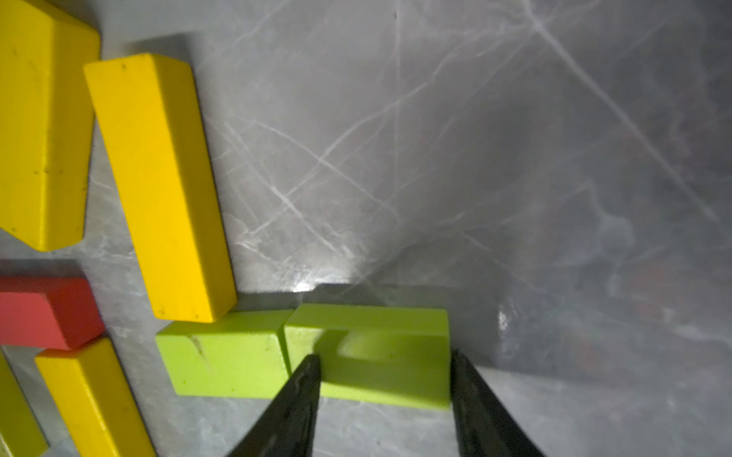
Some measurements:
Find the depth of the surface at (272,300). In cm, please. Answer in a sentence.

Relative to the camera, the surface at (272,300) sits at a depth of 11.2 centimeters.

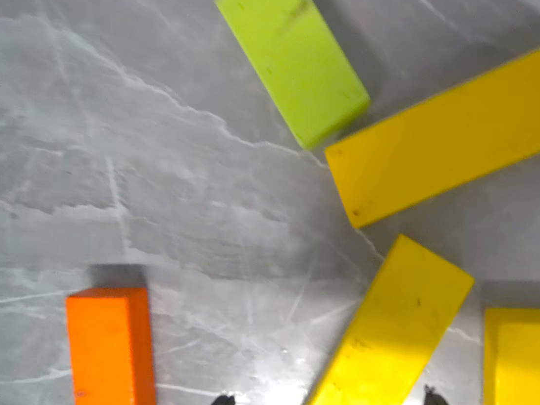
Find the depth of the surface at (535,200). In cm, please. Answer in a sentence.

Relative to the camera, the surface at (535,200) sits at a depth of 11.3 centimeters.

